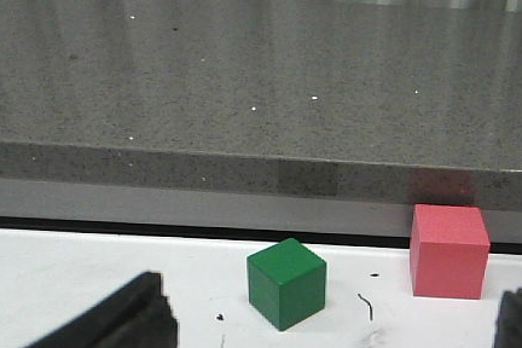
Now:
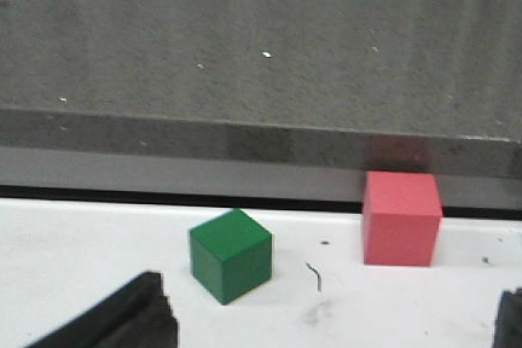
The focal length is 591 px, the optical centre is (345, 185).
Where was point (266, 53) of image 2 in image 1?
[314, 97]
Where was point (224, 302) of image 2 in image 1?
[281, 329]
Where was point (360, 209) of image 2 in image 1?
[408, 243]
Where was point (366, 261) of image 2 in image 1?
[416, 292]
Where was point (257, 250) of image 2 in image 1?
[312, 277]
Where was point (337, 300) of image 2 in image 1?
[389, 328]
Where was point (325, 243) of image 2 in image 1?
[376, 275]
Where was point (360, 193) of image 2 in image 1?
[408, 229]
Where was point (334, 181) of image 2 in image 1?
[381, 215]
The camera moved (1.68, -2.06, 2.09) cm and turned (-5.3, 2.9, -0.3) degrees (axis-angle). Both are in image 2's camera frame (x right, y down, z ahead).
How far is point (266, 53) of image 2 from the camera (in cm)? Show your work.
Same point in image 1: (314, 97)
Lens distortion: small
Without the rotation = (314, 97) rotated by (5.3, -2.9, 0.3) degrees = (284, 39)
Disparity in x = 284 - 266 = 18 px
Pixels from centre = 284 - 345 = -61 px
Depth = (focal length · move right - pixels from centre · move ahead) / disparity = (591 · 1.68 - (-61) · 2.09) / 18 = (992.88 - (-127.49)) / 18 = 1120.37 / 18 = 62.2 cm
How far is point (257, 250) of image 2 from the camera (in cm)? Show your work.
Same point in image 1: (312, 277)
Lens distortion: small
Without the rotation = (312, 277) rotated by (5.3, -2.9, 0.3) degrees = (282, 222)
Disparity in y = 222 - 250 = -28 px
Pixels from centre = 222 - 185 = 37 px
Depth = (focal length · move down - pixels from centre · move ahead) / disparity = (591 · (-2.06) - 37 · 2.09) / (-28) = (-1217.46 - 77.33) / (-28) = -1294.79 / (-28) = 46.2 cm
